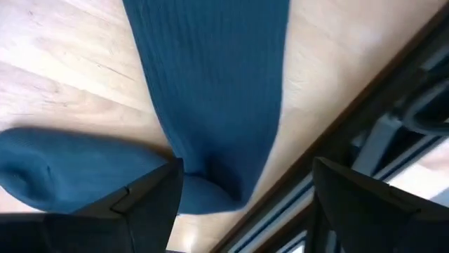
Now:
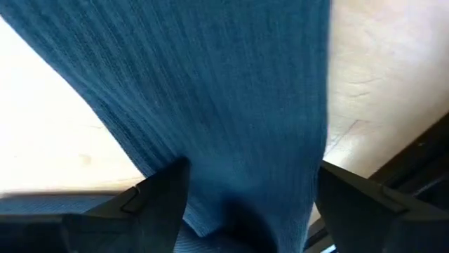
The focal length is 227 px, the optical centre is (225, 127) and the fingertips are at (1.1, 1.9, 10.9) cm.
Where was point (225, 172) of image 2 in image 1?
[211, 126]
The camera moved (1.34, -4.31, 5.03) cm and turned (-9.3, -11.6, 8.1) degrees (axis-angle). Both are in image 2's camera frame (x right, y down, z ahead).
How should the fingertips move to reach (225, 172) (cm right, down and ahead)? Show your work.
In image 1: (211, 126)
Lens distortion: small
Without the rotation = (211, 126) rotated by (9.3, 11.6, -8.1) degrees = (255, 87)
Parallax in y = 87 - 172 = -85 px
Pixels from centre = 87 - 127 = -40 px
Depth = (focal length * move down - pixels from centre * move ahead) / parallax = (227 * (-4.31) - (-40) * 5.03) / (-85) = (-978.37 - (-201.2)) / (-85) = -777.17 / (-85) = 9.1 cm
Right of the camera = (x - centre x) * depth / focal length = (225 - 225) * 9.1 / 227 = 0.0 cm
Down from the camera = (y - centre y) * depth / focal length = (172 - 127) * 9.1 / 227 = 1.8 cm
From the fingertips = (right, down, depth) - fingertips = (0.0, 1.8, 9.1) - (1.1, 1.9, 10.9) = (-1.1, -0.1, -1.8) cm
Between the fingers? yes
